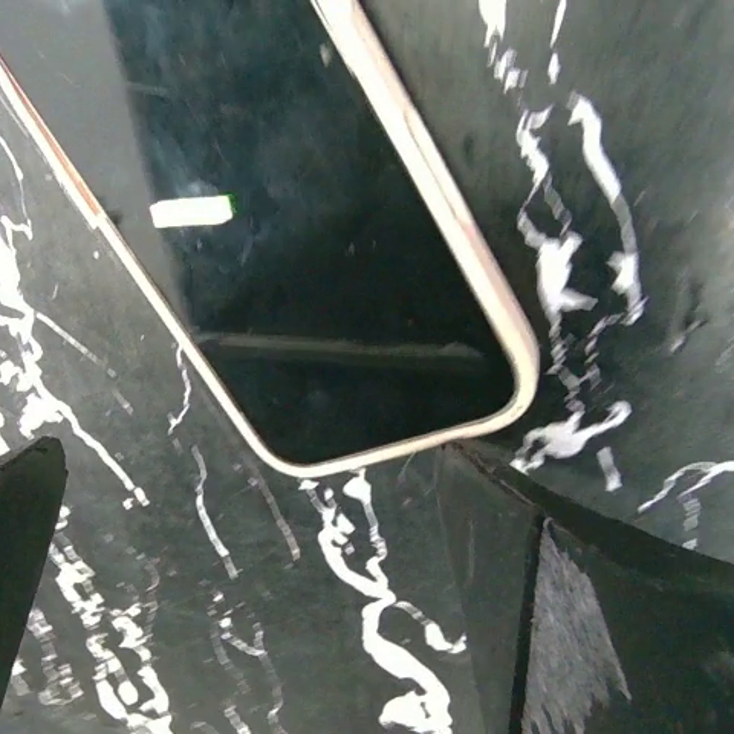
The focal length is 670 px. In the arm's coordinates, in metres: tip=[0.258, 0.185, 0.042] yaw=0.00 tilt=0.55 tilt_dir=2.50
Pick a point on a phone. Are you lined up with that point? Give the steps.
Phone: pixel (305, 230)
Going straight down, the gripper lands at: (287, 401)
Error right in the picture ~ 0.003 m
Error up in the picture ~ 0.044 m
Picture right, in the arm's axes = (cos(yaw), sin(yaw)) = (cos(0.00), sin(0.00)) = (1.000, 0.000)
Picture up, in the arm's axes = (-sin(yaw), cos(yaw)) = (0.000, 1.000)
Move = error right * picture right + error up * picture up = 0.003 * (1.000, 0.000) + 0.044 * (0.000, 1.000) = (0.003, 0.044) m
Target = tip + move = (0.258, 0.185) + (0.003, 0.044) = (0.261, 0.229) m
Length of the move = sqrt(0.003**2 + 0.044**2) = 0.044 m
Lined up (within 0.02 m)? 0.044 >= 0.02, so no
